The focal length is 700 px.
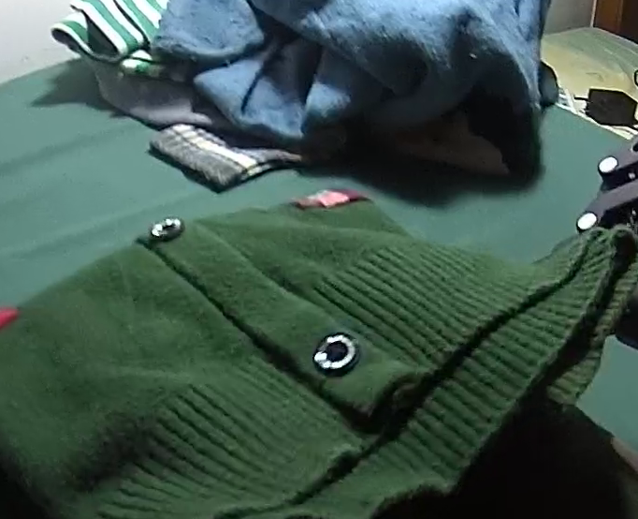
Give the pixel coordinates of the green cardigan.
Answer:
[240,382]

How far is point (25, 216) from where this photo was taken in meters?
0.385

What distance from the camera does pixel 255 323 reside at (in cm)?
19.1

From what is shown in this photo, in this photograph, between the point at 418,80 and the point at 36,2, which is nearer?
the point at 418,80

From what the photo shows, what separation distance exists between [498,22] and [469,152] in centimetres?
8.7

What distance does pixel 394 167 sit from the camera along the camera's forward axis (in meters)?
0.444

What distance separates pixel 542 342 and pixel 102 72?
0.450 meters

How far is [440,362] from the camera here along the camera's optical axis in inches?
6.72

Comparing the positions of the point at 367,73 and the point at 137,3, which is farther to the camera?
the point at 137,3

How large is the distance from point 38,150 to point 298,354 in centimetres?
35.1

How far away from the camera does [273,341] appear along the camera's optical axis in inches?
7.28

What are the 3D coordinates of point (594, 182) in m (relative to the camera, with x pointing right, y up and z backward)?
(0.191, 0.060, -0.456)

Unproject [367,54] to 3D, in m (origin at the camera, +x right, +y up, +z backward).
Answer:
(0.032, 0.120, -0.399)

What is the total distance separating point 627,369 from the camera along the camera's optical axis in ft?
1.005

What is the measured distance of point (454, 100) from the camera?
0.418 metres

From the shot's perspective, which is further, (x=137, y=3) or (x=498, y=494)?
(x=137, y=3)

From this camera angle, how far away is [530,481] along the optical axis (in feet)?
0.701

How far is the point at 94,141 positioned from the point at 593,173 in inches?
13.71
